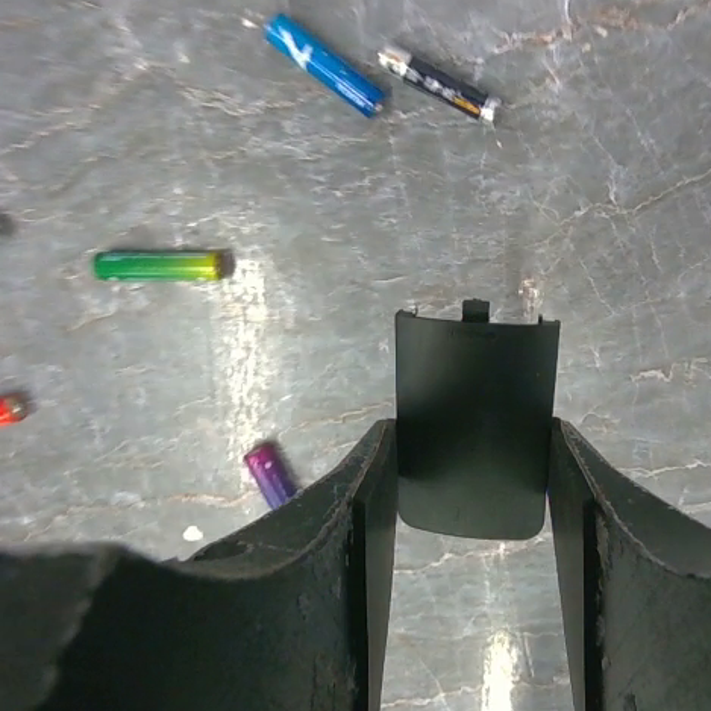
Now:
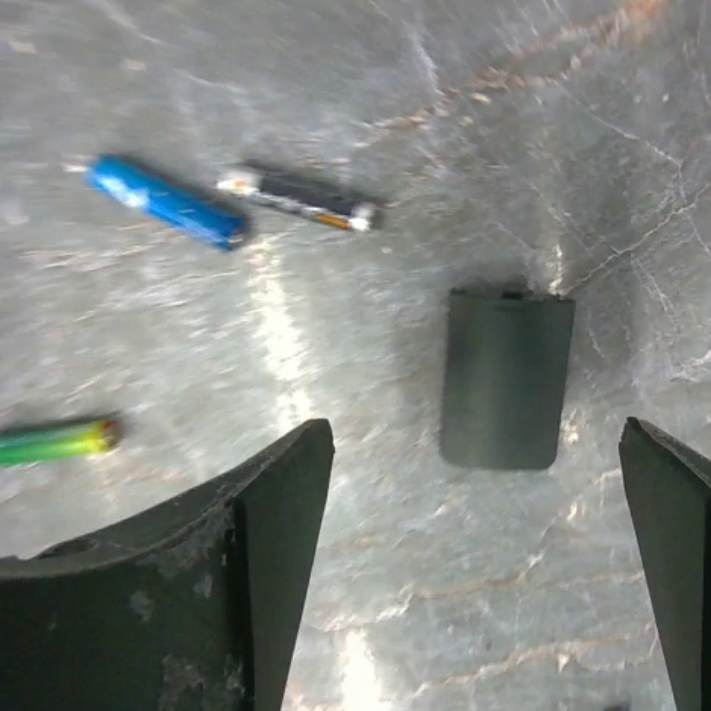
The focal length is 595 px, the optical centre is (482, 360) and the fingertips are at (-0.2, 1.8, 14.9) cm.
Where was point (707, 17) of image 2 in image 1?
out of view
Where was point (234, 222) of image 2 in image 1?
[379, 92]
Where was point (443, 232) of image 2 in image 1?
[548, 137]
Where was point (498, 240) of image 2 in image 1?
[592, 152]
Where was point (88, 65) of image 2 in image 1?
out of view
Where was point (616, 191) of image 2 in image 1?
[693, 129]
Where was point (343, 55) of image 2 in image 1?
out of view
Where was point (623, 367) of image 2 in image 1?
[673, 280]
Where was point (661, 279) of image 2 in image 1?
out of view
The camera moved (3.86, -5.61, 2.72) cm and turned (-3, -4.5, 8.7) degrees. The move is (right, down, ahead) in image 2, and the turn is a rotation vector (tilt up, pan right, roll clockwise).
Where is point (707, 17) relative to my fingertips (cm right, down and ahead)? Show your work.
Match in image 1: out of view, so can't triangulate
Estimated depth ≈ 16.0 cm
Right of the camera = (x - centre x) · depth / focal length = (707 - 482) · 16.0 / 595 = 6.1 cm
Down from the camera = (y - centre y) · depth / focal length = (17 - 360) · 16.0 / 595 = -9.2 cm
From the fingertips = (right, down, depth) - fingertips = (6.1, -9.2, 16.0) - (-0.2, 1.8, 14.9) = (6.3, -11.0, 1.1) cm
Between the fingers? no
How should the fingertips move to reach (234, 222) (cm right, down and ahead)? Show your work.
Match in image 1: (379, 92)
Lens distortion: small
With the camera's turn undone = (379, 92) rotated by (3, 4.5, -8.7) degrees = (383, 73)
Shift in x = 383 - 234 = 149 px
Pixels from centre = 383 - 482 = -99 px
Depth = (focal length · move right - pixels from centre · move ahead) / shift = (595 · 3.86 - (-99) · 2.72) / 149 = (2296.7 - (-269.28)) / 149 = 2565.98 / 149 = 17.2 cm
Right of the camera = (x - centre x) · depth / focal length = (234 - 482) · 17.2 / 595 = -7.2 cm
Down from the camera = (y - centre y) · depth / focal length = (222 - 360) · 17.2 / 595 = -4.0 cm
From the fingertips = (right, down, depth) - fingertips = (-7.2, -4.0, 17.2) - (-0.2, 1.8, 14.9) = (-7.0, -5.8, 2.3) cm
Between the fingers? no
